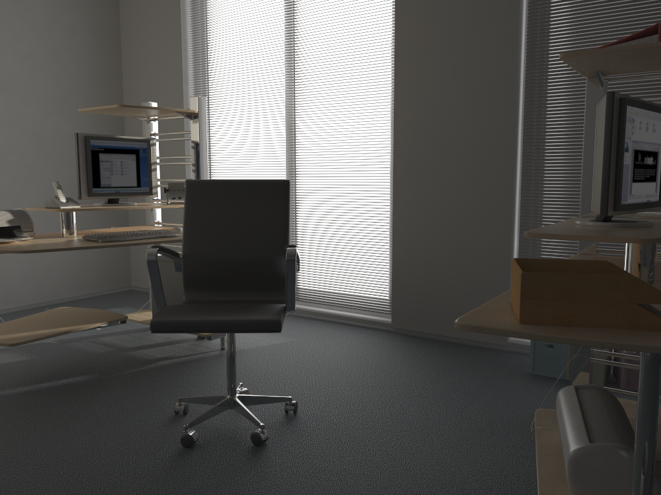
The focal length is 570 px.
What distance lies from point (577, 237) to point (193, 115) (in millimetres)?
2650

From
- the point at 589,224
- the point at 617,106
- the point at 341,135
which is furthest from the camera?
the point at 341,135

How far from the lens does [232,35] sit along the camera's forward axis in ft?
15.0

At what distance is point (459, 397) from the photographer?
2753 mm

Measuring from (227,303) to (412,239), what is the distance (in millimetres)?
1626

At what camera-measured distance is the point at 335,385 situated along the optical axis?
2.92 m

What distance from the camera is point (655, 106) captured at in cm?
193

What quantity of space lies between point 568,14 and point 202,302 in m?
2.54

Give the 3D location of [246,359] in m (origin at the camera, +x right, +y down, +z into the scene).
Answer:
(-0.49, 0.65, 3.35)

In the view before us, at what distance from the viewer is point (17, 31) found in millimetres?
4458

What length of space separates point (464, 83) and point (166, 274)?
7.15ft

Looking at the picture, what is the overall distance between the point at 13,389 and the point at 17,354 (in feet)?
2.15

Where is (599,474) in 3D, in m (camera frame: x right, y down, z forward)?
(0.62, 0.52, 1.31)

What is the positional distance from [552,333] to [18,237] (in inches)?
111

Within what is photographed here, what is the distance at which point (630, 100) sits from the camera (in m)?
1.77

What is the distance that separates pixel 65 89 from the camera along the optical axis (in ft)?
15.8

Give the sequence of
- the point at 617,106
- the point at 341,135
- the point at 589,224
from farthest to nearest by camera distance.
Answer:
the point at 341,135, the point at 589,224, the point at 617,106

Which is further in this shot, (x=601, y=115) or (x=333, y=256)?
(x=333, y=256)

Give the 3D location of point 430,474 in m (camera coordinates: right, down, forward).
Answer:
(0.36, 0.81, 2.04)

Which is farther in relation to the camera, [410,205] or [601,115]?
[410,205]

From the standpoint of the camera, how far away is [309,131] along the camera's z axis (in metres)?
4.39

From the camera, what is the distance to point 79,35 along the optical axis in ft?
16.0

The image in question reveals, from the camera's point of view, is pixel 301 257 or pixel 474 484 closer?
pixel 474 484
